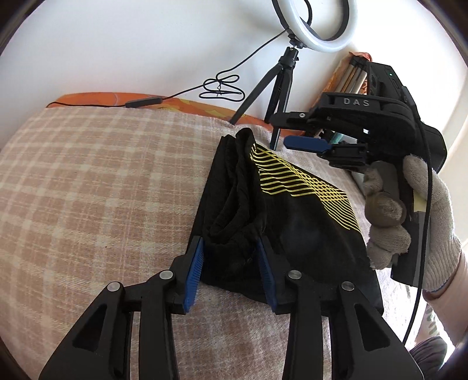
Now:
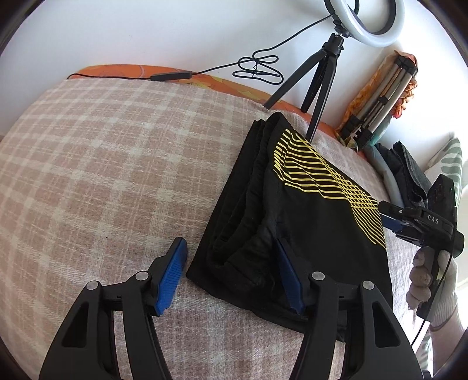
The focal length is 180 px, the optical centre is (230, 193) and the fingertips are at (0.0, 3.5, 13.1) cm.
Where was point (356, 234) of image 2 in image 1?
[329, 223]
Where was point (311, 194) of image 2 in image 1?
[280, 194]
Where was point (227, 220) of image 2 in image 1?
[213, 221]
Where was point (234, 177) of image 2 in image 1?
[211, 187]
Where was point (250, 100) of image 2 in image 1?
[216, 119]
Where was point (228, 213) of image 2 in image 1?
[213, 216]
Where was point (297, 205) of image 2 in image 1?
[268, 206]
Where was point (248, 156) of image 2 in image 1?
[220, 168]
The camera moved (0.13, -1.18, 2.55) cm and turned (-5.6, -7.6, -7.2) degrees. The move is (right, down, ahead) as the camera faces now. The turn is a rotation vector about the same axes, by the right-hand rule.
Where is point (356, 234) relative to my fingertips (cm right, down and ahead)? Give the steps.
Same point in image 1: (329, 223)
Lens distortion: too large to triangulate
Estimated depth ≈ 17.4 cm
Right of the camera ≈ 15.3 cm
Down from the camera ≈ 4.9 cm
Offset = (right, down, depth) - fingertips = (15.3, 4.9, 17.4) - (0.0, 3.5, 13.1) = (15.3, 1.4, 4.3) cm
Between the fingers? no
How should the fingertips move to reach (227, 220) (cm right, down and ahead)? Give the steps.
Same point in image 1: (213, 221)
Lens distortion: small
Corrected for the turn = (213, 221) rotated by (5.6, 7.6, 7.2) degrees = (235, 202)
Shift in y = 202 - 220 = -18 px
Pixels from centre = 202 - 193 = 9 px
Depth = (focal length · move down - pixels from centre · move ahead) / shift = (180 · (-1.18) - 9 · 2.55) / (-18) = (-212.4 - 22.95) / (-18) = -235.35 / (-18) = 13.1 cm
Right of the camera = (x - centre x) · depth / focal length = (227 - 230) · 13.1 / 180 = -0.2 cm
Down from the camera = (y - centre y) · depth / focal length = (220 - 193) · 13.1 / 180 = 2.0 cm
Offset = (right, down, depth) - fingertips = (-0.2, 2.0, 13.1) - (0.0, 3.5, 13.1) = (-0.2, -1.5, 0.0) cm
Between the fingers? maybe
